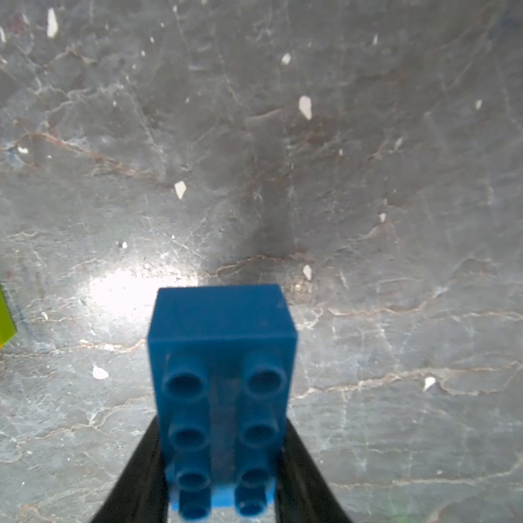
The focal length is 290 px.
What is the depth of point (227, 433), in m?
0.071
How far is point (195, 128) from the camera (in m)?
0.102
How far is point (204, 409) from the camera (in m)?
0.066
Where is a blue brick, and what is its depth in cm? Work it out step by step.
Location: (222, 333)
Endpoints: (156, 405), (287, 400)
Size in the image = √((287 - 156)² + (405 - 400)²) = 131 px
Real size ≈ 2.9 cm
Depth = focal length · real size / size in the image = 290 · 2.9 / 131 = 6.4 cm
